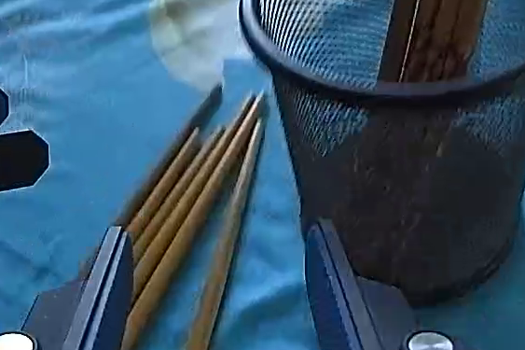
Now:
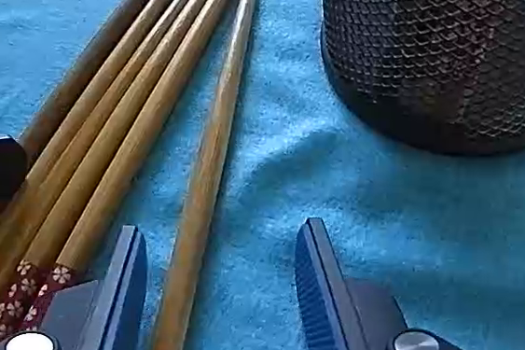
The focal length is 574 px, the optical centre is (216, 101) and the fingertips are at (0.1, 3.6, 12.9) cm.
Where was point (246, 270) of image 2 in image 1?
out of view
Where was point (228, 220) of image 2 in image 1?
[221, 348]
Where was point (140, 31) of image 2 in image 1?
[162, 193]
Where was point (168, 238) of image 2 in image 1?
out of view
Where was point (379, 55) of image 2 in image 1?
[341, 206]
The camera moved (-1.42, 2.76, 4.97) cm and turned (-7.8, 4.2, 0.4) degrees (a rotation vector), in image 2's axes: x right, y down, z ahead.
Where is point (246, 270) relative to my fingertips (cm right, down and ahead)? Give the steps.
Same point in image 1: out of view, so can't triangulate
Depth ≈ 12.3 cm
Right of the camera = (x - centre x) * depth / focal length = (246 - 216) * 12.3 / 574 = 0.6 cm
Down from the camera = (y - centre y) * depth / focal length = (270 - 101) * 12.3 / 574 = 3.6 cm
From the fingertips = (right, down, depth) - fingertips = (0.6, 3.6, 12.3) - (0.1, 3.6, 12.9) = (0.5, 0.0, -0.6) cm
Between the fingers? yes
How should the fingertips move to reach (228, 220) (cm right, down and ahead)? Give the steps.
Same point in image 1: (221, 348)
Lens distortion: significant, but it mostly cancels in the depth
Without the rotation = (221, 348) rotated by (7.8, -4.2, -0.4) degrees = (181, 260)
Parallax in x = 181 - 228 = -47 px
Pixels from centre = 181 - 216 = -35 px
Depth = (focal length * move right - pixels from centre * move ahead) / parallax = (574 * (-1.42) - (-35) * 4.97) / (-47) = (-815.08 - (-173.95)) / (-47) = -641.13 / (-47) = 13.6 cm
Right of the camera = (x - centre x) * depth / focal length = (228 - 216) * 13.6 / 574 = 0.3 cm
Down from the camera = (y - centre y) * depth / focal length = (220 - 101) * 13.6 / 574 = 2.8 cm
From the fingertips = (right, down, depth) - fingertips = (0.3, 2.8, 13.6) - (0.1, 3.6, 12.9) = (0.2, -0.8, 0.7) cm
Between the fingers? maybe
